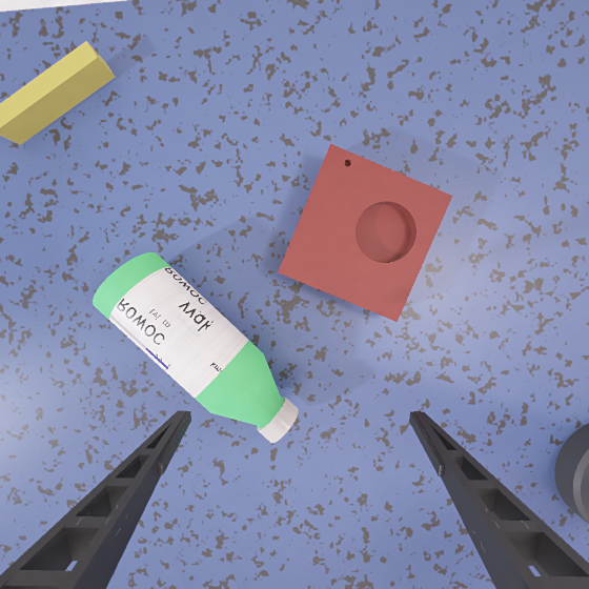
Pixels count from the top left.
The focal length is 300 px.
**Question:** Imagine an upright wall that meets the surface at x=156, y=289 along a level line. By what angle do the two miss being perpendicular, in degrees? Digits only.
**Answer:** 37

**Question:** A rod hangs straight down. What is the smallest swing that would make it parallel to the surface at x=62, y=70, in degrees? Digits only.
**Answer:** 90

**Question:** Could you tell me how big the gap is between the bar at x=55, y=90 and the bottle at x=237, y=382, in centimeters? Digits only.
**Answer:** 13.3

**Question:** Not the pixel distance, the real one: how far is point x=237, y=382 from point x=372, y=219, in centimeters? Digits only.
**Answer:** 14.7

